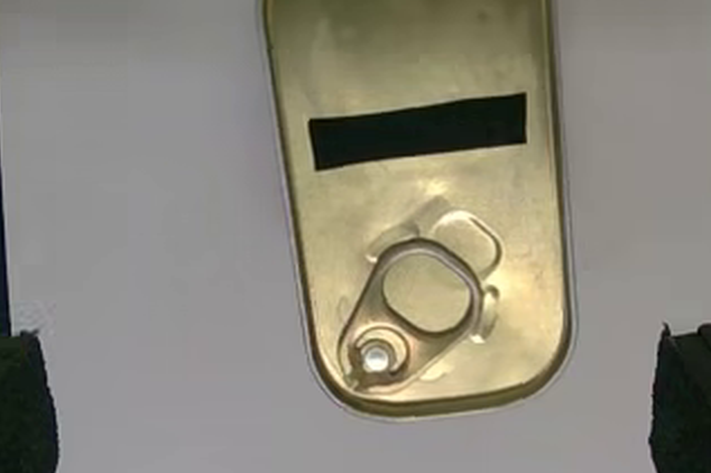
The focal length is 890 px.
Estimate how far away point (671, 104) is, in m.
0.221
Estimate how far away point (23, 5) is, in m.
0.207
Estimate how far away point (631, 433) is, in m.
0.244
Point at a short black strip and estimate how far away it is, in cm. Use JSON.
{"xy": [420, 131], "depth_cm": 17.5}
